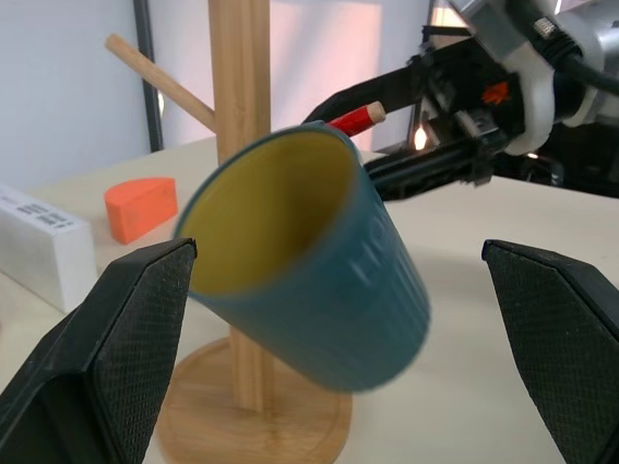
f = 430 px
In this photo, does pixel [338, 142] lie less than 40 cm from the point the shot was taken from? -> yes
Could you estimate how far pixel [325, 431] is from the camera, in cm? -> Roughly 26.1 cm.
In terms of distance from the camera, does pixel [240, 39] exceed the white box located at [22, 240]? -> no
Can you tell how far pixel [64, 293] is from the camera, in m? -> Roughly 0.364 m from the viewpoint.
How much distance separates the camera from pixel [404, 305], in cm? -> It's 16.7 cm away.
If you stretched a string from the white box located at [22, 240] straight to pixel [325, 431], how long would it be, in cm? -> Looks like 30.8 cm.
